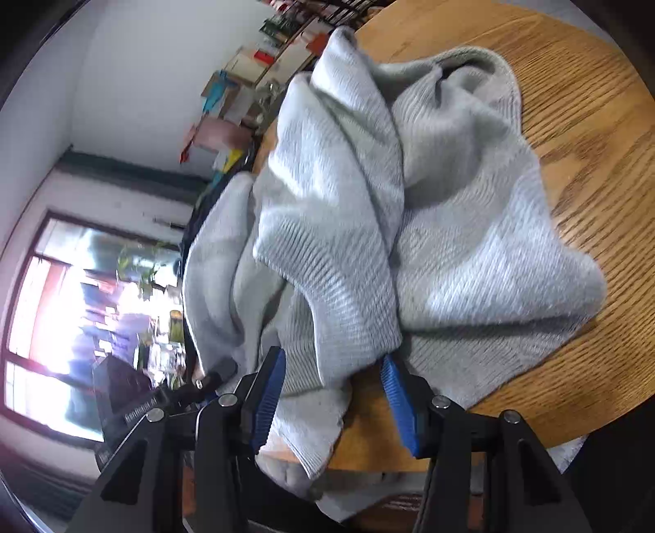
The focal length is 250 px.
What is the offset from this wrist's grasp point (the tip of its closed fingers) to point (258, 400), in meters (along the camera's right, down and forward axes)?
(-0.027, 0.005, -0.048)

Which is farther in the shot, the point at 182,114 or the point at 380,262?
the point at 182,114

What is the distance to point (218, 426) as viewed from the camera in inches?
2.55

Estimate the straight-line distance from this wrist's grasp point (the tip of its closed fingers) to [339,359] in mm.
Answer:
6

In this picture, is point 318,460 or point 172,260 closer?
point 318,460

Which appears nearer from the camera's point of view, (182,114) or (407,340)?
(407,340)

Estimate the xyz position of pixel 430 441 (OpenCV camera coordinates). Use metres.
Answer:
(0.032, 0.049, 0.063)

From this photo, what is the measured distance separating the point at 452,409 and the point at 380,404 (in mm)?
90

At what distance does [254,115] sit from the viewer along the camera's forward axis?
1999 mm

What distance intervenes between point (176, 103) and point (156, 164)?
103.1cm

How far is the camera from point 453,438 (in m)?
0.058

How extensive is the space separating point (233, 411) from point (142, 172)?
12.934 ft

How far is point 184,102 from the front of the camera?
1938 mm

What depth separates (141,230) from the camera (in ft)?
8.067

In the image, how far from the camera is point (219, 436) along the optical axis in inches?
2.36

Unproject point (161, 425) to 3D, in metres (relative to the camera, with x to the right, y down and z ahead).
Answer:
(-0.058, 0.048, 0.061)

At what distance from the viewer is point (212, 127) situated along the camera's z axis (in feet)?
7.009

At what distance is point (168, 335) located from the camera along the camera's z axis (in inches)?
30.45

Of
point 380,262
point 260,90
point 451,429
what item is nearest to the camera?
point 451,429

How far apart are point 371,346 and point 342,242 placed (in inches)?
2.11

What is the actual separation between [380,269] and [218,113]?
2.644m

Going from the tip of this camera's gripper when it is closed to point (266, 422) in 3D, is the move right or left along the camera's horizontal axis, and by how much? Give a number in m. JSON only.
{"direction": "left", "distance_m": 0.025}

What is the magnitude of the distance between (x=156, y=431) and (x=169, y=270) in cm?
321.3

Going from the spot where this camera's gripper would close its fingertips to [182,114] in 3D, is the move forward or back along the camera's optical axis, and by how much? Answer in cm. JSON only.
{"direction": "forward", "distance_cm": 193.9}

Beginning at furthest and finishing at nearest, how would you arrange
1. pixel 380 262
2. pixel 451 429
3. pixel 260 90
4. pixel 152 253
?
pixel 152 253, pixel 260 90, pixel 380 262, pixel 451 429

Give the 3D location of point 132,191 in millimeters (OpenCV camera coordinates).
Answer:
(-2693, -1268, 2429)

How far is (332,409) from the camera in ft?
0.524
